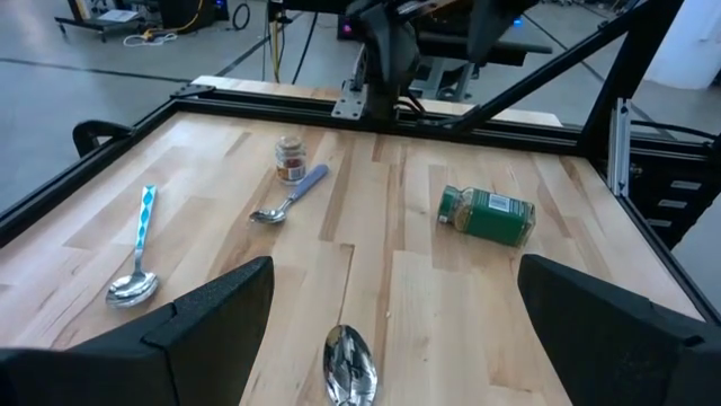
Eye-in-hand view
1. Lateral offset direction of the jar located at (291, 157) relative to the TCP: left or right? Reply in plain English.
Left, I think.
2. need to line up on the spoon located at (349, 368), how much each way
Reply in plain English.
Correction is 2.1 centimetres to the left and 15.5 centimetres down.
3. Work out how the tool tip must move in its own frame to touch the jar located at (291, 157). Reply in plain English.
Measured from the fingertips in the tool frame, the jar located at (291, 157) lies 10.7 centimetres to the left, 4.8 centimetres down and 37.6 centimetres forward.
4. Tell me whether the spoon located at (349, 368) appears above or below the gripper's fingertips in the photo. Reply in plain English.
The spoon located at (349, 368) appears below the gripper's fingertips in the photo.
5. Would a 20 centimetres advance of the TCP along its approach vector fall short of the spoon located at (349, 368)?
No
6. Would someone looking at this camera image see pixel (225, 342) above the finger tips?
No.
